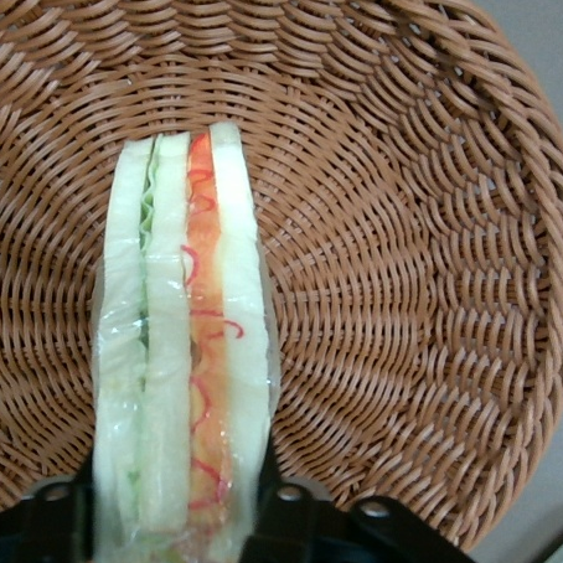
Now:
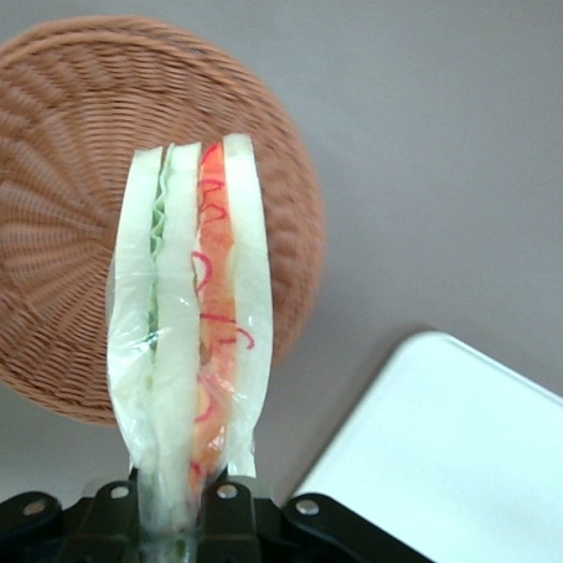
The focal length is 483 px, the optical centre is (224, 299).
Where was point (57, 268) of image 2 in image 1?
[61, 351]
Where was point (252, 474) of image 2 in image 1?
moved
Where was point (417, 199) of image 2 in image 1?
out of view
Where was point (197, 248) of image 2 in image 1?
moved
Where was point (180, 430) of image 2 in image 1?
moved
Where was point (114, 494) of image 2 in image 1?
on the gripper
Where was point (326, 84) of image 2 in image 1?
[561, 125]
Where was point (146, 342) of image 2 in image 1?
moved
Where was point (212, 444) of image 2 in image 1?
moved
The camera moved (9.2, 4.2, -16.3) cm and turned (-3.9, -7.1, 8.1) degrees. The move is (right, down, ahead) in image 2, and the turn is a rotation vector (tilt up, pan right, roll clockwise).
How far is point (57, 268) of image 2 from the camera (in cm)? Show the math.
Same point in image 1: (61, 351)
Lens distortion: small
With the camera's turn undone = (61, 351) rotated by (3.9, 7.1, -8.1) degrees = (132, 334)
Parallax in x = 132 - 57 = 75 px
Pixels from centre = 132 - 224 = -92 px
Depth = (focal length * move right - pixels from centre * move ahead) / parallax = (483 * 9.2 - (-92) * (-16.3)) / 75 = (4443.6 - 1499.6) / 75 = 2944 / 75 = 39.3 cm
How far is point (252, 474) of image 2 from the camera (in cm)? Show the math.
Same point in image 1: it moved, so can't triangulate
Depth: about 13.0 cm
